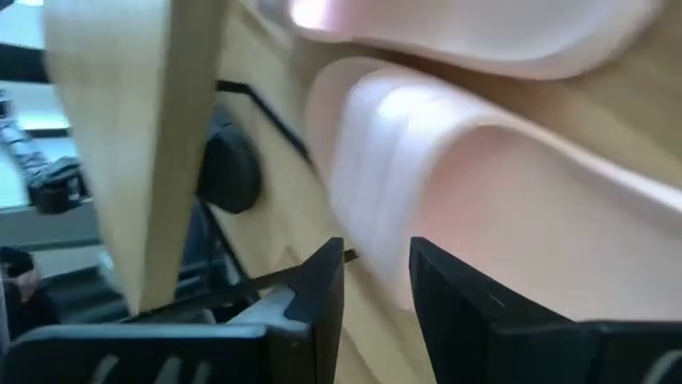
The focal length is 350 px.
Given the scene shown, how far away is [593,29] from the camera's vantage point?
131 millimetres

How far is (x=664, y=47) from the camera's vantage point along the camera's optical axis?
0.395 feet

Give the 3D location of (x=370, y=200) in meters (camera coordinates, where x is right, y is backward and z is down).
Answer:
(0.010, -0.156, 0.003)

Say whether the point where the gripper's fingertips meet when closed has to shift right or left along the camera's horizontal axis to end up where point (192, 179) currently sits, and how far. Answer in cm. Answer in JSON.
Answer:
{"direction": "left", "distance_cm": 5.3}

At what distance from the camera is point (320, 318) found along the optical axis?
2.52 inches

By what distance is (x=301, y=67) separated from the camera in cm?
26.3

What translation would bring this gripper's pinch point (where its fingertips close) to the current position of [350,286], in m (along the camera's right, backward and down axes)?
(-0.008, -0.146, 0.051)

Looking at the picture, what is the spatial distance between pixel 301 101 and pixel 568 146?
18.7cm

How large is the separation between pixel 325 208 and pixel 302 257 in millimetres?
58

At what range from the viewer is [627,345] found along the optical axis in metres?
0.04

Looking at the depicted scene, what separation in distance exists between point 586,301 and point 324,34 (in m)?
0.18

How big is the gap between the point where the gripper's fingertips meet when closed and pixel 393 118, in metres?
0.06

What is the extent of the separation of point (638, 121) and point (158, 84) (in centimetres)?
15.9

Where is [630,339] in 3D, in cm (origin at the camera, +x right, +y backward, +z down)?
(2.9, -3.5, 1.5)

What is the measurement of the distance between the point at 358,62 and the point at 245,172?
0.16 m

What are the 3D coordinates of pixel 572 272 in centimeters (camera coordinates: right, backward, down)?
(9.8, -14.9, 3.5)

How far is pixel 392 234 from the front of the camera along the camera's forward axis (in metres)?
0.14

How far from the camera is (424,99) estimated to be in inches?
5.56

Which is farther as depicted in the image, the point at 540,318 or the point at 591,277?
the point at 591,277

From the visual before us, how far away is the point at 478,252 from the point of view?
173 mm

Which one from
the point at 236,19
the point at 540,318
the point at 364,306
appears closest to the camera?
the point at 540,318

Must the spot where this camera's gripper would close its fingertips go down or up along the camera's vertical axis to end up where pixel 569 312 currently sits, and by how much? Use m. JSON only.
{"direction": "down", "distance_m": 0.034}

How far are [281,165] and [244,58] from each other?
0.364 feet

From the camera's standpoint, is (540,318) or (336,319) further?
(336,319)

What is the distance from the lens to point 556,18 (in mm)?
142

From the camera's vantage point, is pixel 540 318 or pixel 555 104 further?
pixel 555 104

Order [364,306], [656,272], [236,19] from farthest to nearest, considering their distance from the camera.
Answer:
[236,19] → [364,306] → [656,272]
